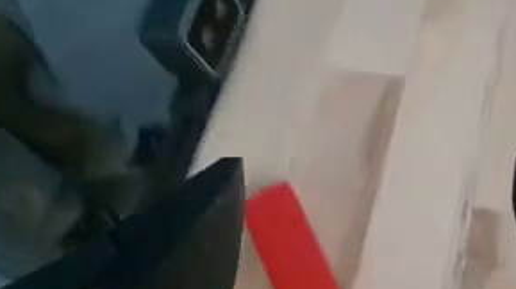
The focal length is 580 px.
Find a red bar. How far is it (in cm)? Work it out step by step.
Location: (297, 272)
Opposite edges: (272, 285), (327, 263)
Size in pixels = √((327 - 272)² + (285 - 263)²) = 59 px
True size ≈ 2.6 cm
Distance from the camera = focal length · true size / size in pixels = 580 · 2.6 / 59 = 25.6 cm
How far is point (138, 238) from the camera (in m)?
0.07
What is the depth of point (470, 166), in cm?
26.9
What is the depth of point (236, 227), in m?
0.10
